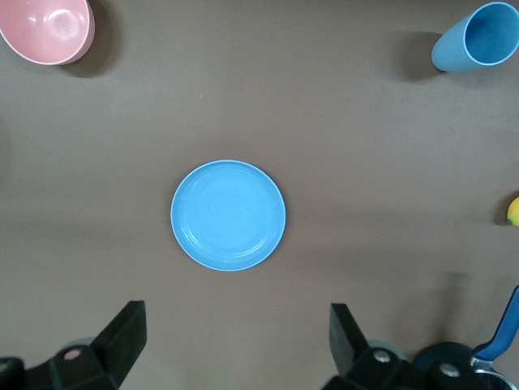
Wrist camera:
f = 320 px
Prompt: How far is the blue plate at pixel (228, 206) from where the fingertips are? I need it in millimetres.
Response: That's about 398 millimetres.

